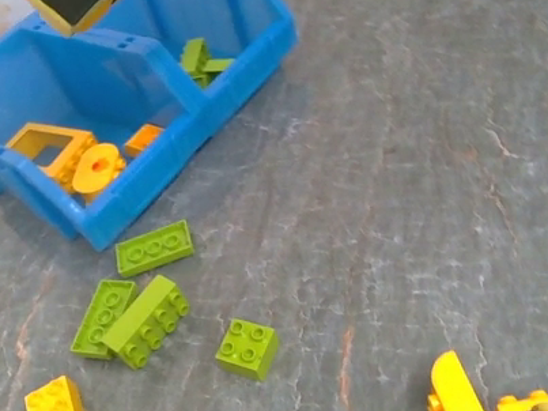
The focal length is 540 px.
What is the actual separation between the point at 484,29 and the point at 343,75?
0.491 feet

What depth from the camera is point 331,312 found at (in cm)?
37.9

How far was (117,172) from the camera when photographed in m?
0.49

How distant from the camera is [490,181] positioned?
0.43 metres

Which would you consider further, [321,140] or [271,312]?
[321,140]

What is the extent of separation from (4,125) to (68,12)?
33.2 cm

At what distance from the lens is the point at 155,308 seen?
1.234 feet

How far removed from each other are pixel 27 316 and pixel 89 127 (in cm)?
24.1

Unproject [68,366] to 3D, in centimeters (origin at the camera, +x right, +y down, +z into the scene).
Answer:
(-15.6, 12.3, 39.4)

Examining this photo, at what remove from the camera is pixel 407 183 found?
0.44m

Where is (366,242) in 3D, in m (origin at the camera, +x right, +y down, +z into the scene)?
(0.070, 0.029, 0.412)

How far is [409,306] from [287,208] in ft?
0.44

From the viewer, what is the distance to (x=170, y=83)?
46.6 centimetres

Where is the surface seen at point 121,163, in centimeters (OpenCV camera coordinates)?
(-14.3, -3.9, 49.7)

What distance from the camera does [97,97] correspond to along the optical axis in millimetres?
563

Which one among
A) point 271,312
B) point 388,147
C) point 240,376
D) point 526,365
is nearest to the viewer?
point 526,365

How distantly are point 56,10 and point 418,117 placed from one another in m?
0.32

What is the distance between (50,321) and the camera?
427 mm

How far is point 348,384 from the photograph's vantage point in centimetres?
34.1

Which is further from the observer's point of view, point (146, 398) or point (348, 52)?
point (348, 52)

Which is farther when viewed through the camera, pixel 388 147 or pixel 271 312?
pixel 388 147

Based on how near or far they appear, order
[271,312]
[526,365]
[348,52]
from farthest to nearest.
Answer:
[348,52]
[271,312]
[526,365]

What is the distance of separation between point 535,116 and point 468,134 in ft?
0.18
